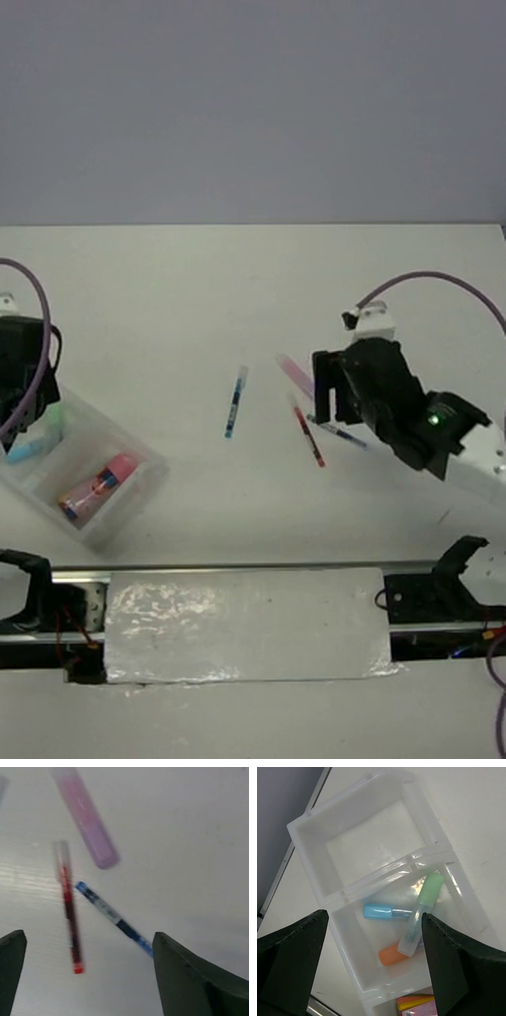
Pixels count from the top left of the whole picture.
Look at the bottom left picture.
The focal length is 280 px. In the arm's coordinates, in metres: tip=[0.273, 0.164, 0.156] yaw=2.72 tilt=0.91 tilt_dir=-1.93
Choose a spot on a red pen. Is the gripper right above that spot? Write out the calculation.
Red pen: pixel (70, 911)
Where the gripper would land: (106, 925)
Gap right in the picture ≈ -0.037 m
Gap up in the picture ≈ 0.014 m
Picture right, in the arm's axes = (cos(yaw), sin(yaw)) = (cos(2.72), sin(2.72)) = (-0.912, 0.409)
Picture up, in the arm's axes = (-sin(yaw), cos(yaw)) = (-0.409, -0.912)
Move = gap right * picture right + gap up * picture up = -0.037 * (-0.912, 0.409) + 0.014 * (-0.409, -0.912) = (0.028, -0.028) m
Goal = tip + move = (0.273, 0.164) + (0.028, -0.028) = (0.301, 0.136) m
Length of the move = sqrt(0.028^2 + (-0.028)^2) = 0.040 m
Lined up (within 0.02 m)? 0.040 >= 0.02, so no
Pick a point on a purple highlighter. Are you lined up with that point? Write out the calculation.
Purple highlighter: pixel (85, 814)
Where the gripper would land: (106, 925)
Gap right in the picture ≈ -0.022 m
Gap up in the picture ≈ 0.117 m
Picture right, in the arm's axes = (cos(yaw), sin(yaw)) = (cos(2.72), sin(2.72)) = (-0.912, 0.409)
Picture up, in the arm's axes = (-sin(yaw), cos(yaw)) = (-0.409, -0.912)
Move = gap right * picture right + gap up * picture up = -0.022 * (-0.912, 0.409) + 0.117 * (-0.409, -0.912) = (-0.028, -0.116) m
Goal = tip + move = (0.273, 0.164) + (-0.028, -0.116) = (0.245, 0.048) m
Length of the move = sqrt((-0.028)^2 + (-0.116)^2) = 0.119 m
Lined up (within 0.02 m)? 0.119 >= 0.02, so no
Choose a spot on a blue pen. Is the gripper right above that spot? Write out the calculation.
Blue pen: pixel (114, 917)
Where the gripper would land: (106, 925)
Gap right in the picture ≈ 0.007 m
Gap up in the picture ≈ 0.008 m
Picture right, in the arm's axes = (cos(yaw), sin(yaw)) = (cos(2.72), sin(2.72)) = (-0.912, 0.409)
Picture up, in the arm's axes = (-sin(yaw), cos(yaw)) = (-0.409, -0.912)
Move = gap right * picture right + gap up * picture up = 0.007 * (-0.912, 0.409) + 0.008 * (-0.409, -0.912) = (-0.010, -0.004) m
Goal = tip + move = (0.273, 0.164) + (-0.010, -0.004) = (0.263, 0.160) m
Length of the move = sqrt((-0.010)^2 + (-0.004)^2) = 0.011 m
Lined up (within 0.02 m)? 0.011 < 0.02, so yes
